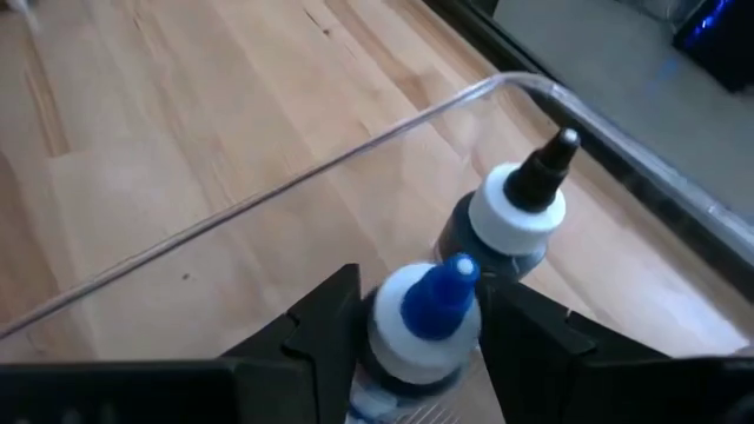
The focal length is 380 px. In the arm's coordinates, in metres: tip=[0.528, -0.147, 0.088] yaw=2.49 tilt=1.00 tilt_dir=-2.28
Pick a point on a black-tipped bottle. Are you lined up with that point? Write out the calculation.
Black-tipped bottle: at (520, 212)
Going straight down, the gripper lands at: (420, 278)
Error right in the picture: about 0.029 m
Error up in the picture: about 0.017 m
Picture right, in the arm's axes = (cos(yaw), sin(yaw)) = (cos(2.49), sin(2.49)) = (-0.795, 0.606)
Picture up, in the arm's axes = (-sin(yaw), cos(yaw)) = (-0.606, -0.795)
Move = error right * picture right + error up * picture up = 0.029 * (-0.795, 0.606) + 0.017 * (-0.606, -0.795) = (-0.033, 0.004) m
New position = tip + move = (0.528, -0.147) + (-0.033, 0.004) = (0.495, -0.143) m
Length of the move = sqrt((-0.033)^2 + 0.004^2) = 0.033 m
Lined up (within 0.02 m)? 0.033 >= 0.02, so no
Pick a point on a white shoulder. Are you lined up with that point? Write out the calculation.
White shoulder: at (401, 345)
Going straight down, the gripper lands at: (420, 278)
Error right in the picture: about -0.007 m
Error up in the picture: about -0.023 m
Picture right, in the arm's axes = (cos(yaw), sin(yaw)) = (cos(2.49), sin(2.49)) = (-0.795, 0.606)
Picture up, in the arm's axes = (-sin(yaw), cos(yaw)) = (-0.606, -0.795)
Move = error right * picture right + error up * picture up = -0.007 * (-0.795, 0.606) + (-0.023) * (-0.606, -0.795) = (0.020, 0.014) m
New position = tip + move = (0.528, -0.147) + (0.020, 0.014) = (0.548, -0.133) m
Length of the move = sqrt(0.020^2 + 0.014^2) = 0.024 m
Lined up (within 0.02 m)? 0.024 >= 0.02, so no
